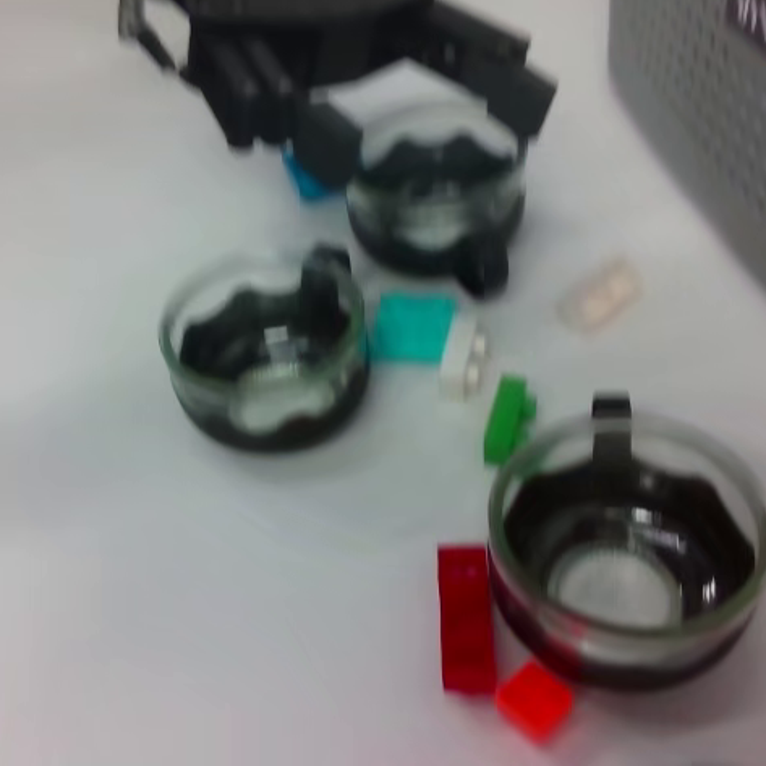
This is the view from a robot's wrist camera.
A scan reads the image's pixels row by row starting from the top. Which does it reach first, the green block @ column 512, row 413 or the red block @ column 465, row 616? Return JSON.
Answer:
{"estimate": "the green block"}
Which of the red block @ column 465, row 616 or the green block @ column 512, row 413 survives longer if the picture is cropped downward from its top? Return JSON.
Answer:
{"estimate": "the red block"}
